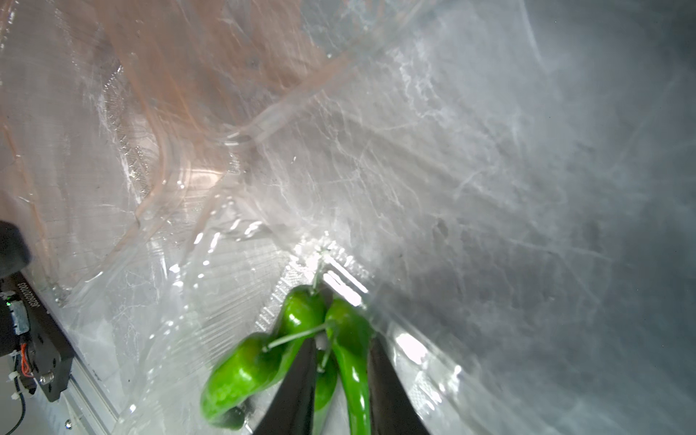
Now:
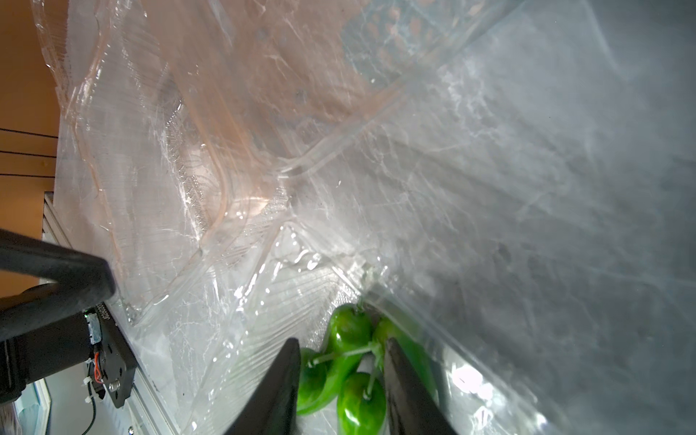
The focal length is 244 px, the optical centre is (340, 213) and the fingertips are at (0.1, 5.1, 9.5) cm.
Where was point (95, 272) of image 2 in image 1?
[2, 240]
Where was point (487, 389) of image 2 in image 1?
[423, 353]
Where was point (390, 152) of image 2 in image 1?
[344, 129]
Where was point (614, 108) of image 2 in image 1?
[536, 98]
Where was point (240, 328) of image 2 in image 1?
[179, 303]
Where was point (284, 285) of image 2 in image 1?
[226, 257]
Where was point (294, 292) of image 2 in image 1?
[239, 266]
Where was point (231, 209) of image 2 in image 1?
[171, 177]
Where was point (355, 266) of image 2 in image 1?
[303, 240]
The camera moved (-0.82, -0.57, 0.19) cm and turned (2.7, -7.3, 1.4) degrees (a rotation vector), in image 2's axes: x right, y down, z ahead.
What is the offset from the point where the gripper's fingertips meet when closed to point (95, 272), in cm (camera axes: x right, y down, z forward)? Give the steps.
Match in image 1: (2, 240)
Lens distortion: small, but non-square pixels can throw off triangulation
Depth ≈ 9.0 cm
Right of the camera = (x − centre x) × depth ÷ focal length = (95 − 340) × 9.0 ÷ 244 = -9.0 cm
Down from the camera = (y − centre y) × depth ÷ focal length = (272 − 213) × 9.0 ÷ 244 = 2.2 cm
Offset = (right, down, depth) − fingertips = (-9.0, 2.2, 9.0) − (0.1, 5.1, 9.5) = (-9.1, -2.9, -0.5) cm
Is that point where the fingertips would close? no
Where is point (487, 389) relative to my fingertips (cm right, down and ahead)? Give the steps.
Match in image 1: (423, 353)
Lens distortion: small
Without the rotation = (423, 353) rotated by (-2.7, 7.3, -1.4) degrees = (467, 375)
Disparity in x = 467 − 487 = -20 px
Pixels from centre = 467 − 340 = 127 px
Depth = (focal length × move right − pixels from centre × move ahead) ÷ disparity = (244 × (-0.82) − 127 × 0.19) ÷ (-20) = (-200.08 − 24.13) ÷ (-20) = -224.21 ÷ (-20) = 11.2 cm
Right of the camera ≈ 6.7 cm
Down from the camera ≈ 7.6 cm
Offset = (right, down, depth) − fingertips = (6.7, 7.6, 11.2) − (0.1, 5.1, 9.5) = (6.6, 2.5, 1.7) cm
Is that point where the fingertips would close? no
